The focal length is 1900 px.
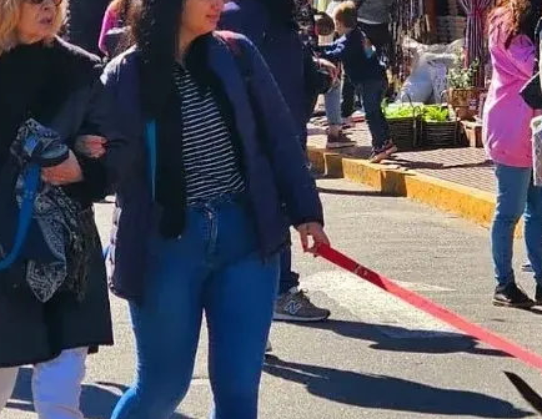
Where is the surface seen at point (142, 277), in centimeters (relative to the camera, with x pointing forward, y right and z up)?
(557, -37, -20)

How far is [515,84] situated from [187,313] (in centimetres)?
426

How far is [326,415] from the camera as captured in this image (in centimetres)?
752

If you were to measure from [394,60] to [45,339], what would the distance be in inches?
590

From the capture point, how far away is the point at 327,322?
31.0 ft

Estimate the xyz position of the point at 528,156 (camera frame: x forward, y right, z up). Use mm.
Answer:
(9476, 1289, 265)

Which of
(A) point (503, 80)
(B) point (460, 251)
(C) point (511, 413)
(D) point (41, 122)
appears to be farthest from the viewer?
(B) point (460, 251)

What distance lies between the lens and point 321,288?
34.1 ft

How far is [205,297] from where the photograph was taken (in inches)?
222

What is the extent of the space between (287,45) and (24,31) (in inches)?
138

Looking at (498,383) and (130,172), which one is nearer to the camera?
(130,172)

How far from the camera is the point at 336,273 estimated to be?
10.9 m

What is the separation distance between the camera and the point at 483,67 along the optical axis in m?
16.9

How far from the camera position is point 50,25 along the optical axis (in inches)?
211

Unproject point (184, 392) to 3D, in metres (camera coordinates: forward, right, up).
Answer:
(5.73, -0.26, -0.55)

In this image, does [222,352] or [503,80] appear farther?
[503,80]

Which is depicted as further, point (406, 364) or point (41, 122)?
point (406, 364)

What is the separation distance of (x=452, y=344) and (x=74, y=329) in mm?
3805

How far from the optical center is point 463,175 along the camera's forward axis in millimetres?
14365

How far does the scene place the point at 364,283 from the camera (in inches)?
417

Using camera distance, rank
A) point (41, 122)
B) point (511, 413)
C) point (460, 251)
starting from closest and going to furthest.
point (41, 122) → point (511, 413) → point (460, 251)

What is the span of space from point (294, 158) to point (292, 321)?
12.7 feet

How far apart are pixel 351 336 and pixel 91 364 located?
1.31 m
